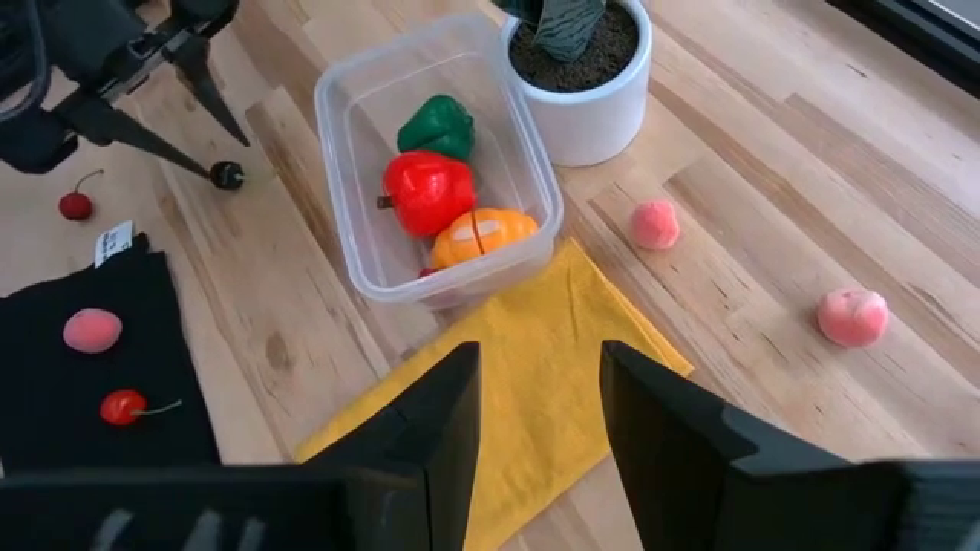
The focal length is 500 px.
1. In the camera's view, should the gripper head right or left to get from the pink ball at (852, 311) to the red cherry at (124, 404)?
left
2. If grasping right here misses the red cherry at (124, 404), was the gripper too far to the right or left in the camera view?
right
